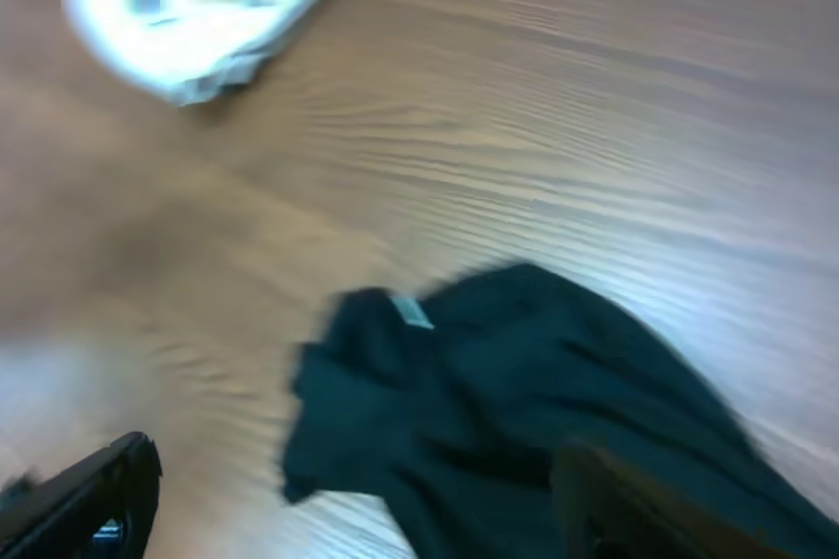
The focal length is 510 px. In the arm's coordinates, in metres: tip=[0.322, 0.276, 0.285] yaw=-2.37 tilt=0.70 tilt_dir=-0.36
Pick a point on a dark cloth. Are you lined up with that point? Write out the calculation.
Dark cloth: pixel (443, 409)
Going straight down, the gripper lands at: (487, 400)
Error right in the image ≈ -0.029 m
Error up in the image ≈ -0.005 m
Image right, in the arm's axes = (cos(yaw), sin(yaw)) = (cos(-2.37), sin(-2.37)) = (-0.717, -0.697)
Image up, in the arm's axes = (-sin(yaw), cos(yaw)) = (0.697, -0.717)
Move = error right × image right + error up × image up = -0.029 × (-0.717, -0.697) + (-0.005) × (0.697, -0.717) = (0.017, 0.024) m
New position = tip + move = (0.322, 0.276) + (0.017, 0.024) = (0.339, 0.300) m
Length of the move = √(0.017² + 0.024²) = 0.029 m
Lined up (within 0.02 m)? 0.029 ≥ 0.02, so no
